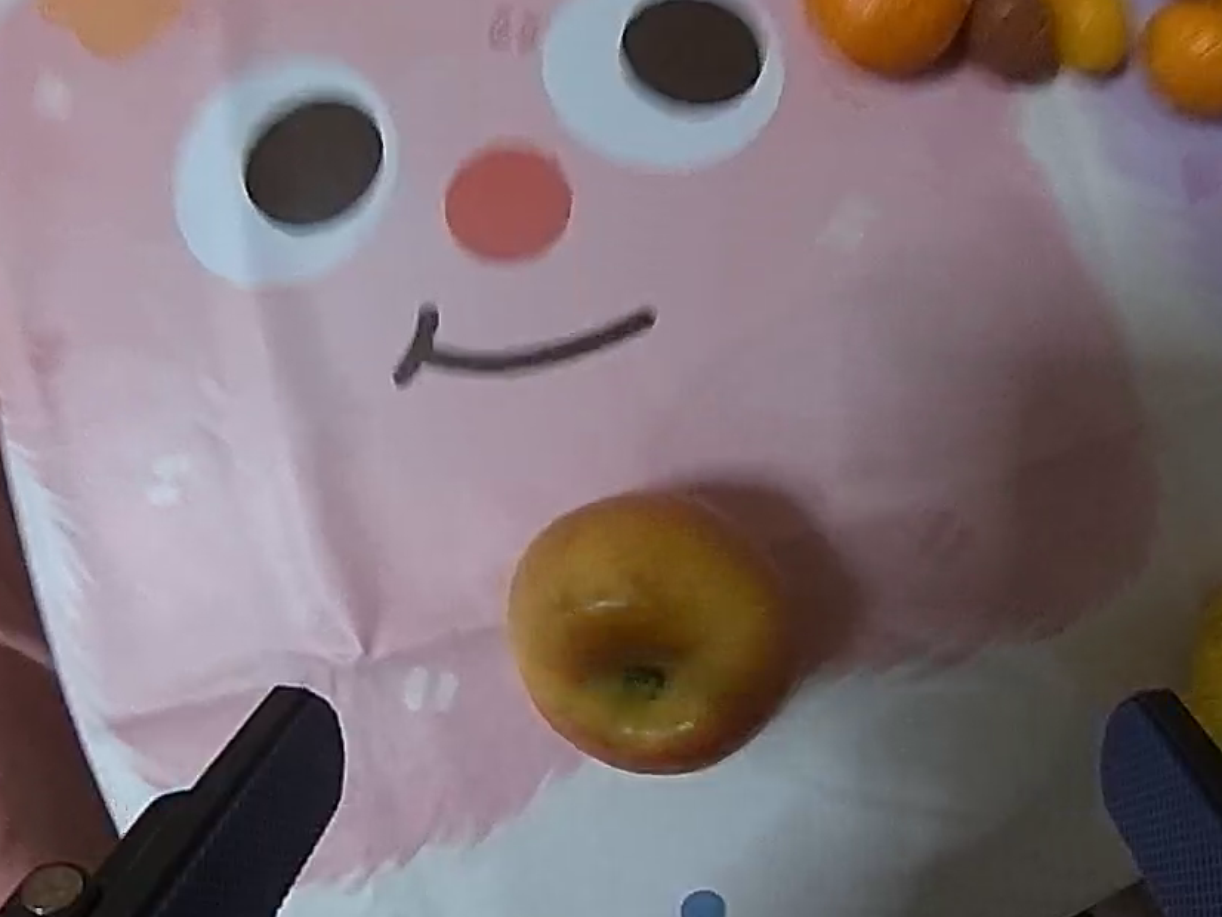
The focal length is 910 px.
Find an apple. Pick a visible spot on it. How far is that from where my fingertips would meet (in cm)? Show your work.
Where the fingertips would meet: at (711, 680), depth ≈ 13.1 cm
Apple: at (645, 629), depth ≈ 19.3 cm
Ahead = object depth - fingertip depth = 19.3 - 13.1 = 6.2 cm
Right of the fingertips ≈ -1.4 cm
Down from the fingertips ≈ 0.5 cm
Straight-line distance = sqrt(ahead^2 + right^2 + down^2) = sqrt(6.2^2 + (-1.4)^2 + 0.5^2) = 6.4 cm
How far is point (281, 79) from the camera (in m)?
0.230
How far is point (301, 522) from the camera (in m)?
0.225
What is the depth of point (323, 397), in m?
0.228
